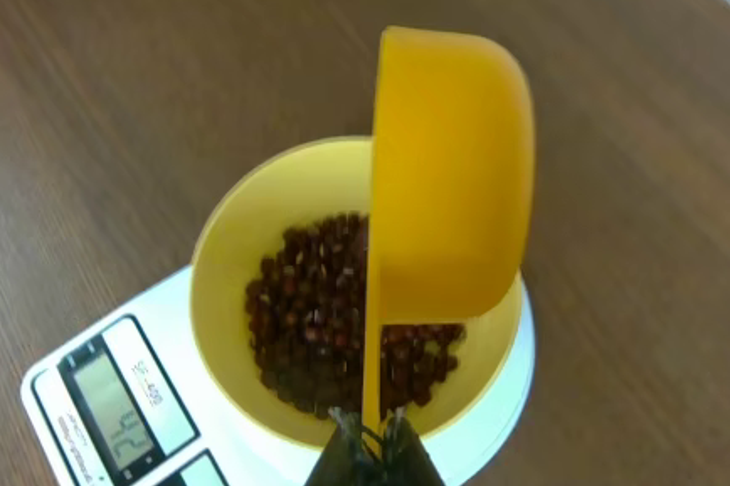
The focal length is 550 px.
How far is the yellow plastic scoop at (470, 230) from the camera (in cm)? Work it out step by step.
Physical size: about 3.0 cm
Endpoints: (371, 227), (525, 233)
Size in the image = sqrt((525 - 371)^2 + (233 - 227)^2) = 154 px
Depth = focal length * physical size / size in the image = 550 * 3.0 / 154 = 10.7 cm
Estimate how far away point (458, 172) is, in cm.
10.4
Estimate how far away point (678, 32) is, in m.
0.36
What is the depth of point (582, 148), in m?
0.32
